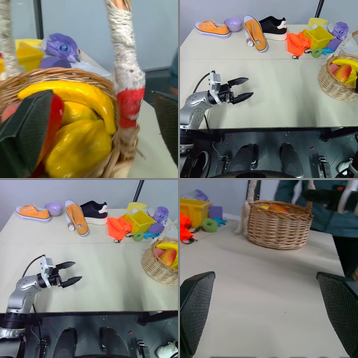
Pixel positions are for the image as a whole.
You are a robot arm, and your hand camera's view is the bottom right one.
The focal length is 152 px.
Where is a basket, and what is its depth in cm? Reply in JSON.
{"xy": [279, 226], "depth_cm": 40.4}
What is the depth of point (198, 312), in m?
0.07
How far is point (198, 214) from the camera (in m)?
0.49
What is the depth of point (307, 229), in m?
0.44
